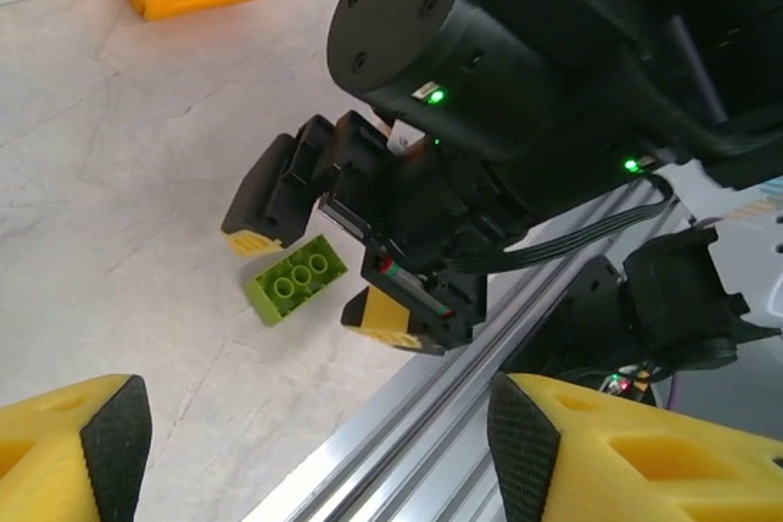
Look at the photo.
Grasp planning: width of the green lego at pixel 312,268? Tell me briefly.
3.1cm, roughly.
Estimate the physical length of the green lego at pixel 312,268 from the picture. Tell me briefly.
Somewhere around 6.7cm.
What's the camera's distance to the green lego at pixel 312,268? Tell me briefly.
Looks like 36.9cm.
